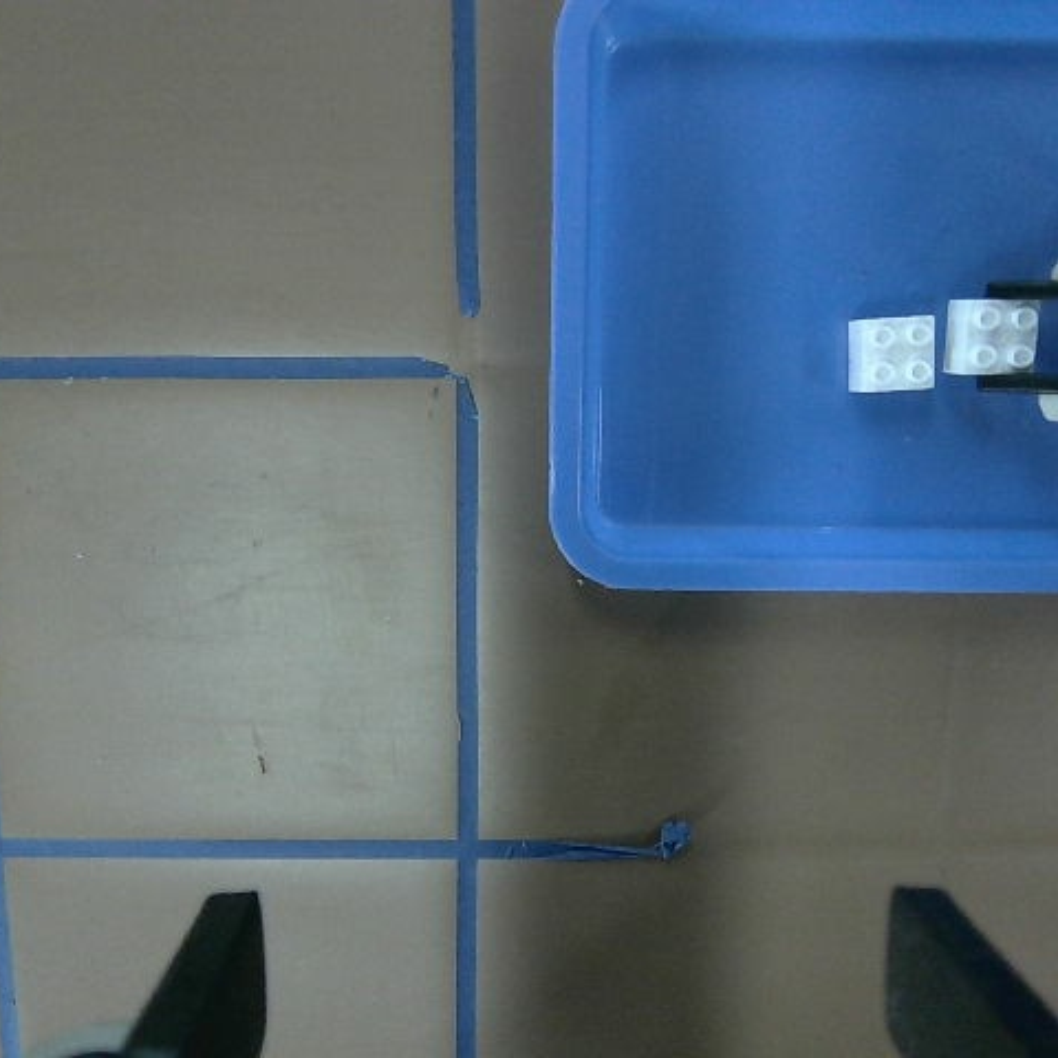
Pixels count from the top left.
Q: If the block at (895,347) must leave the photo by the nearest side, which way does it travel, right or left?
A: right
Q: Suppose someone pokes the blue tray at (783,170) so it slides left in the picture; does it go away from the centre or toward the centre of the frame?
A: toward the centre
